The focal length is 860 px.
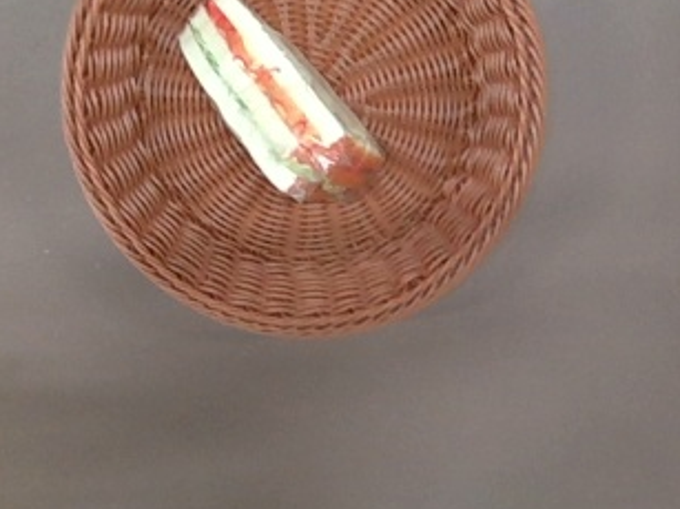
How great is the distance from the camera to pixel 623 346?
0.62m

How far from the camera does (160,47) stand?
558 mm

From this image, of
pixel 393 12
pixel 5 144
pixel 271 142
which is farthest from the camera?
pixel 5 144

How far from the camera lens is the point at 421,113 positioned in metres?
0.57

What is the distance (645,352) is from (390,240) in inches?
8.26

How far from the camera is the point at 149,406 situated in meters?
0.63

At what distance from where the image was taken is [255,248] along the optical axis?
23.19 inches

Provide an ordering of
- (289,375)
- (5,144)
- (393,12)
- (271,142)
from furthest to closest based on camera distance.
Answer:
(289,375) → (5,144) → (393,12) → (271,142)

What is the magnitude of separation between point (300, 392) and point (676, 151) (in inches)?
12.35

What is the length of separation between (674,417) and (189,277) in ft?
1.23

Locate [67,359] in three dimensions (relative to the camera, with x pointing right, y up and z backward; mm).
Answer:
(-199, -77, -624)

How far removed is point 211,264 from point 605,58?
0.29 meters

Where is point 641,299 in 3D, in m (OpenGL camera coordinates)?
(0.216, -0.033, -0.615)

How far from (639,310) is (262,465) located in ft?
0.99

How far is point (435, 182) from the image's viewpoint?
1.895ft

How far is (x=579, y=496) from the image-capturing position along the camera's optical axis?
656 mm

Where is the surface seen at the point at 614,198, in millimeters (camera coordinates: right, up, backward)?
(190, 39, -596)

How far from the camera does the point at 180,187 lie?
1.902 feet

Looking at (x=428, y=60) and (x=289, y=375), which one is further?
(x=289, y=375)

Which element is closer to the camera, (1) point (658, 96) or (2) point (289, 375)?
(1) point (658, 96)

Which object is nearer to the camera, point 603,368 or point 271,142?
point 271,142

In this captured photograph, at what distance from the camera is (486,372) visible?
629 mm

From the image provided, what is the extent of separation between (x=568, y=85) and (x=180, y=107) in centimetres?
25.6
